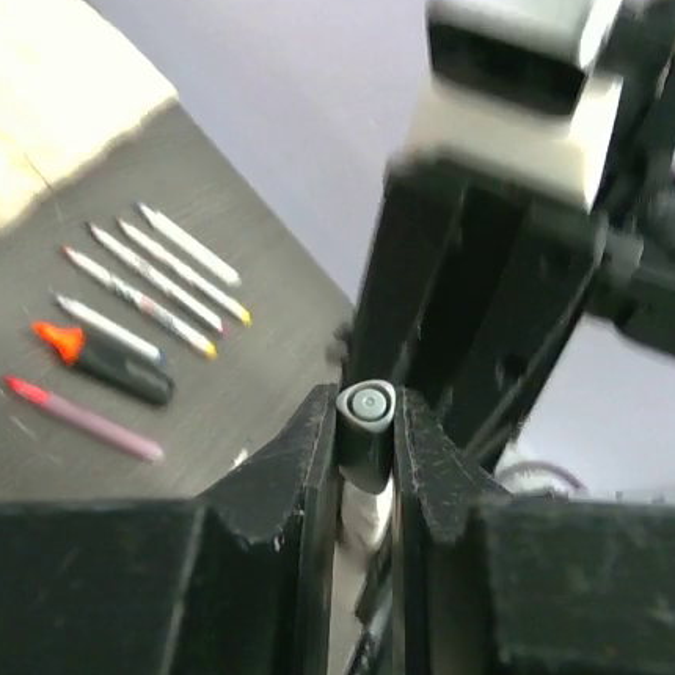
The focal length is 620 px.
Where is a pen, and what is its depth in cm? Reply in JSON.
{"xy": [135, 297], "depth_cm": 46.1}
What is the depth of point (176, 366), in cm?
46.4
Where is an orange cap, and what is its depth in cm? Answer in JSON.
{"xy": [65, 339], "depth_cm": 39.2}
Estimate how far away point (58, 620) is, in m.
0.031
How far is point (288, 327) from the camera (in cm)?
58.5
